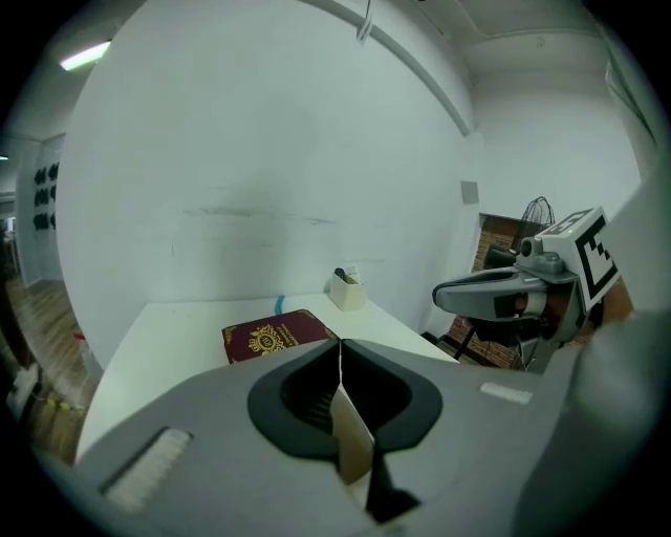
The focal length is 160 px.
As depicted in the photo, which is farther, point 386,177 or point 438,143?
point 438,143

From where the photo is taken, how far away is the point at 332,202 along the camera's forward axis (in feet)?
1.75

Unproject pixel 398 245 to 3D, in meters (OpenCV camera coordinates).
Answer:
(0.327, -0.111, 0.799)

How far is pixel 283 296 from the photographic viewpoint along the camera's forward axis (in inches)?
21.06

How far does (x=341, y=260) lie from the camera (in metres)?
0.63

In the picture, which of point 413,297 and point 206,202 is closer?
point 206,202

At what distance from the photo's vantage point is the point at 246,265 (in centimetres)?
44.8

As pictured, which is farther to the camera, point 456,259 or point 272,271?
point 456,259

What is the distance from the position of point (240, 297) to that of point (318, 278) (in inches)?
11.06

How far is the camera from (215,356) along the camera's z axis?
0.825 ft

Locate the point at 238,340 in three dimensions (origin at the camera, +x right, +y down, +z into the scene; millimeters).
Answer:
(-189, 141, 260)

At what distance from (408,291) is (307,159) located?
94.0 cm

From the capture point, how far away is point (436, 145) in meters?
0.74

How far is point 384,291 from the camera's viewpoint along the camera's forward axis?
0.85 metres

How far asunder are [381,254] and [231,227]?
622mm

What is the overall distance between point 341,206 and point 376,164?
252 mm

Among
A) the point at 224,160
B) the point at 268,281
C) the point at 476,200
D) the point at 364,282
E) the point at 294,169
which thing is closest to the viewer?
the point at 224,160

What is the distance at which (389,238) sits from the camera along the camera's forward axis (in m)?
0.74

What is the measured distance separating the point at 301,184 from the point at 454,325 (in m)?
1.92

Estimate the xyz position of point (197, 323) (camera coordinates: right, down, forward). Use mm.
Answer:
(-355, 145, 314)

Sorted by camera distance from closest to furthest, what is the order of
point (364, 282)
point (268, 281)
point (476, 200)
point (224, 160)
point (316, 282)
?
point (224, 160)
point (268, 281)
point (316, 282)
point (364, 282)
point (476, 200)

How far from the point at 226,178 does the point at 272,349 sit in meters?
0.44

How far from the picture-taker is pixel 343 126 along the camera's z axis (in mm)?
453
